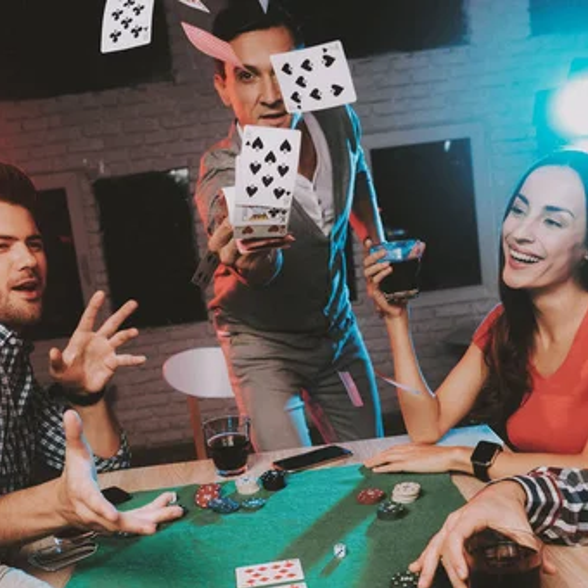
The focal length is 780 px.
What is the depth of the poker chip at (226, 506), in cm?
167.4
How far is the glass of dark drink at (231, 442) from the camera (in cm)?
187.0
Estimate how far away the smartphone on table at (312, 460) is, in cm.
196.6
